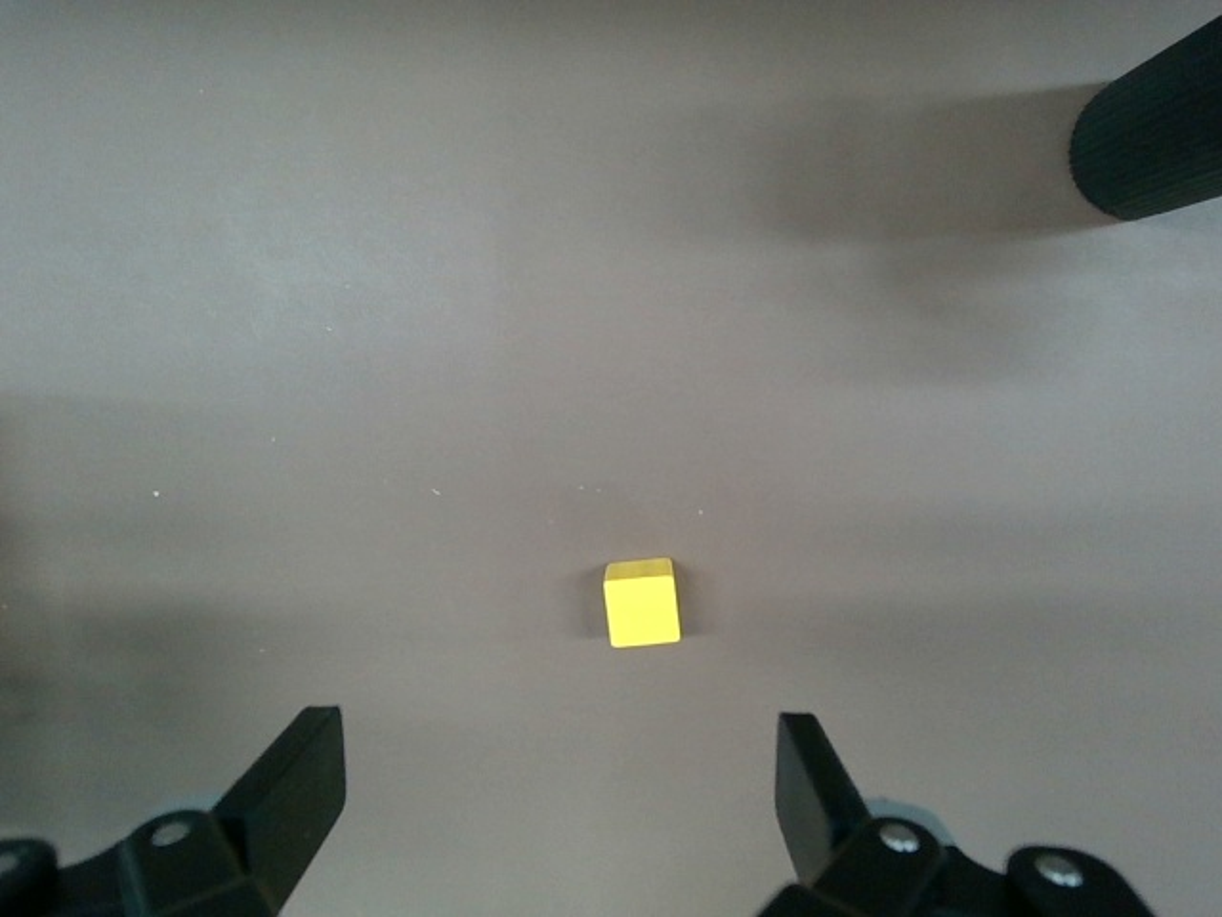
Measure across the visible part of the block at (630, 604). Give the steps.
Real span ≈ 5.2 cm
Edge pixels: (603, 607), (678, 599)
Apparent span = sqrt((678 - 603)^2 + (607 - 599)^2) = 75 px
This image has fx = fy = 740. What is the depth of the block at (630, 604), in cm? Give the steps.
Depth = focal length * real span / apparent span = 740 * 5.2 / 75 = 51.3 cm
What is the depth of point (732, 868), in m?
0.596
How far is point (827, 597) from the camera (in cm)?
55.9
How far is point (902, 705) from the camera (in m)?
0.569
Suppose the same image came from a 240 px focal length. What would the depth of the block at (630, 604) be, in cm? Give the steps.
Depth = focal length * real span / apparent span = 240 * 5.2 / 75 = 16.6 cm
